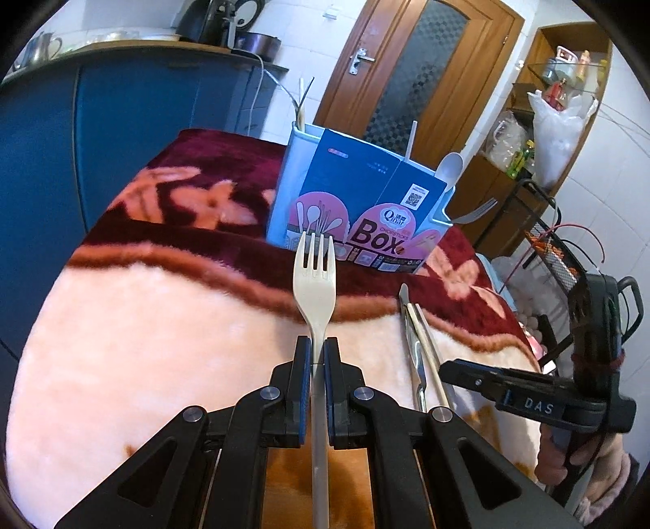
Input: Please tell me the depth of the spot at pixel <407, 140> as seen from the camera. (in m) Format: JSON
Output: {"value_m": 1.243}
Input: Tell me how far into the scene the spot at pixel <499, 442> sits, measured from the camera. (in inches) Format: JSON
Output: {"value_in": 5.9}
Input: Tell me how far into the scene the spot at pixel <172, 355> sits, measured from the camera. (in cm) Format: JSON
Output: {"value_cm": 13.0}
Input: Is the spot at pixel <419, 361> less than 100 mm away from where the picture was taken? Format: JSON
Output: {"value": false}
